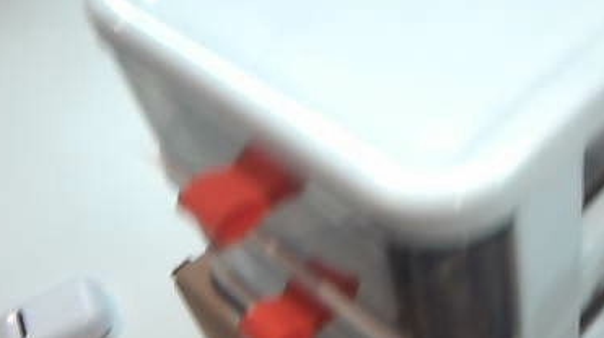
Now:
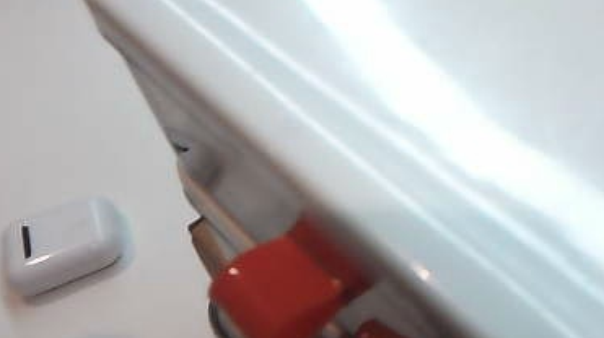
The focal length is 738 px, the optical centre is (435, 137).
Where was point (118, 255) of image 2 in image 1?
[107, 328]
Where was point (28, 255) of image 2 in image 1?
[24, 337]
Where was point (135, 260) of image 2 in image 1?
[123, 334]
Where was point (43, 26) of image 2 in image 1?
[18, 138]
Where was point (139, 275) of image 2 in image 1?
out of view
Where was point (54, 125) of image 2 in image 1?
[36, 223]
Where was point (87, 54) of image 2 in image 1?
[61, 157]
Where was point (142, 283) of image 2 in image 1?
out of view
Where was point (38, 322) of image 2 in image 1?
out of view
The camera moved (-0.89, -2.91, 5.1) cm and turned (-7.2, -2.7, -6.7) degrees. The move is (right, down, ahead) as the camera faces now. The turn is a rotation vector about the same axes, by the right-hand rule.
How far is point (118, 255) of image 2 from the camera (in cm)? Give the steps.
Same point in image 1: (107, 328)
Lens distortion: small
With the camera's turn undone = (107, 328) rotated by (7.2, 2.7, 6.7) degrees = (140, 193)
Shift in y = 193 − 255 = -62 px
Pixels from centre = 193 − 137 = 56 px
Depth = (focal length × move down − pixels from centre × move ahead) ÷ shift = (738 × (-2.91) − 56 × 5.1) ÷ (-62) = (-2147.58 − 285.6) ÷ (-62) = -2433.18 ÷ (-62) = 39.2 cm
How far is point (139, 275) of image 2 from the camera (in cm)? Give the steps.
Same point in image 1: out of view, so can't triangulate
Estimated depth ≈ 38.2 cm
